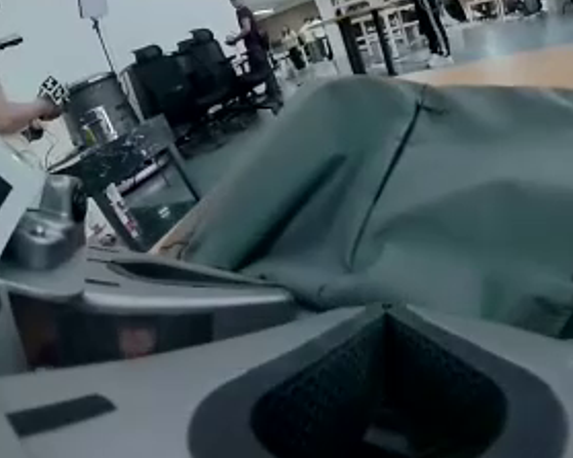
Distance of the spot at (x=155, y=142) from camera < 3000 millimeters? Yes.
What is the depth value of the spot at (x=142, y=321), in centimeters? 11.9 centimeters from the camera.
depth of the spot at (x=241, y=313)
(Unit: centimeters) I'd estimate 14.3 centimeters.
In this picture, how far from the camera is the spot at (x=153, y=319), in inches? Somewhere near 4.8 inches.
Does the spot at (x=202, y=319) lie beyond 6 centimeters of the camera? Yes.
